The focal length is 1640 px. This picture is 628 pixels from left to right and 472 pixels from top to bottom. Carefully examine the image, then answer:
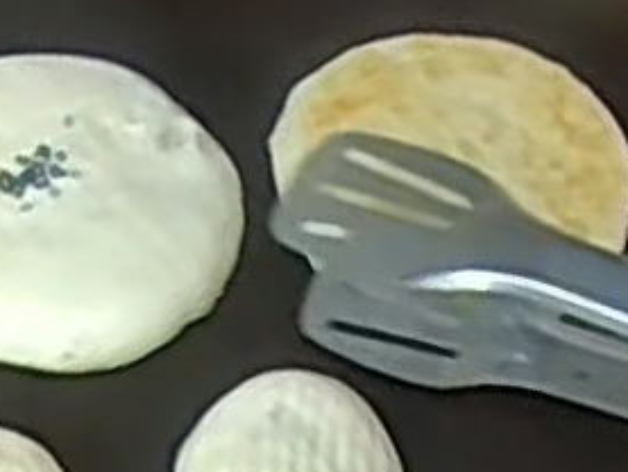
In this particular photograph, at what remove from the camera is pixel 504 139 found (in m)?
0.539

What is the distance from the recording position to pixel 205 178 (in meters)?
0.514

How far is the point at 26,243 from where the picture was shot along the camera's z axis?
490 millimetres

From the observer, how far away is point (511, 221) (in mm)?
443

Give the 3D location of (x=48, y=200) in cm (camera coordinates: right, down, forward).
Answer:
(-8.1, -1.1, 49.9)

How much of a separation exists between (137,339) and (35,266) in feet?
0.123

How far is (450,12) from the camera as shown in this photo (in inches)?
23.23

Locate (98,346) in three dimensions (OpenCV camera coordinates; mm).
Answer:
(-63, 32, 481)

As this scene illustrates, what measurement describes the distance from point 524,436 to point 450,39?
0.144 metres

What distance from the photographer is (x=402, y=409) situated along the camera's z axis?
487 mm

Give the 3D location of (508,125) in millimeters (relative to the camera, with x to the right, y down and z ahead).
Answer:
(63, -36, 542)

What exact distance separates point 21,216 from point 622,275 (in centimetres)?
18.0

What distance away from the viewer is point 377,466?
46.8 centimetres

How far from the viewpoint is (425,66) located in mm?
553

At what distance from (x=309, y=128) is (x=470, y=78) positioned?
0.193 ft

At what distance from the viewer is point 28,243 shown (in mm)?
490
